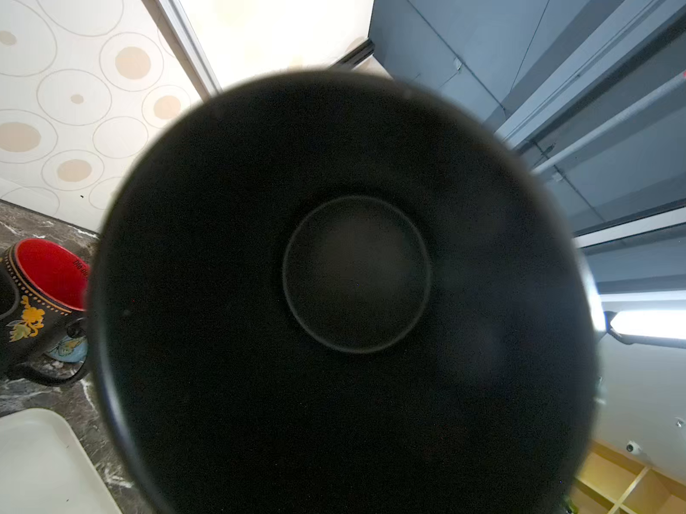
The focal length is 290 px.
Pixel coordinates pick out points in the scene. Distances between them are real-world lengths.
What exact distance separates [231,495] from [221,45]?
739 millimetres

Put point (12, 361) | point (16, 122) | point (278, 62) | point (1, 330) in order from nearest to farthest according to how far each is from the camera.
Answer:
point (1, 330) → point (12, 361) → point (16, 122) → point (278, 62)

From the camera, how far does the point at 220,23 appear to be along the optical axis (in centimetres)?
55.8

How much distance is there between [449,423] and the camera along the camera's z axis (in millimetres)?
78

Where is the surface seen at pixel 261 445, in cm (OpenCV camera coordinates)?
(-2.1, 4.4, 7.2)

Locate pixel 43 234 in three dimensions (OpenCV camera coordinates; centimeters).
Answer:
(-55.9, -3.9, 52.5)

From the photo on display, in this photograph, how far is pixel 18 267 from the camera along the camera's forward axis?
0.28 m

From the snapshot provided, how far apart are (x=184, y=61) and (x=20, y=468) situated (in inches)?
24.49

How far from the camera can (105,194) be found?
2.203 ft

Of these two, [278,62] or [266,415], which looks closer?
[266,415]

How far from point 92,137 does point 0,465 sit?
52.8 cm

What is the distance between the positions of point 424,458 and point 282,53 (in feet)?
2.79

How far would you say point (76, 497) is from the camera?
29.9cm

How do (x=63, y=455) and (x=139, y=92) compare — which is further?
(x=139, y=92)

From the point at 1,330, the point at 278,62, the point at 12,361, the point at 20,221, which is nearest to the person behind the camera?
the point at 1,330

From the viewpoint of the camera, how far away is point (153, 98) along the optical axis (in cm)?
58.1

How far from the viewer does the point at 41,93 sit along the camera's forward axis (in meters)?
0.45

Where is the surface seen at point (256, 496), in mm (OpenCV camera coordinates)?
(-19, 49, 62)

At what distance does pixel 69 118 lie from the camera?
50.4 centimetres

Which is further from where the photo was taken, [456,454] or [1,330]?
[1,330]

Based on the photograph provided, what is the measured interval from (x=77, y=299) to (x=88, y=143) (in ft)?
1.18

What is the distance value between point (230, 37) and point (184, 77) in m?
0.12

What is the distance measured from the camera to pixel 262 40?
651mm
